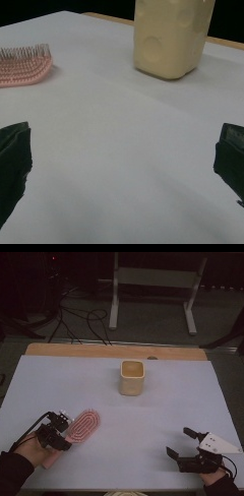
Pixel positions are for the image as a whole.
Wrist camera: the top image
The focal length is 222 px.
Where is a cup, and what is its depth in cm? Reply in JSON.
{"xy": [173, 36], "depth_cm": 26.5}
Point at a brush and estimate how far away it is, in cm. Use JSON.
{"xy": [10, 66], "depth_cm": 33.3}
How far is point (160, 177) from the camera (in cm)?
18.4
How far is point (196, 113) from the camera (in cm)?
24.9
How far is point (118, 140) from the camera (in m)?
0.221
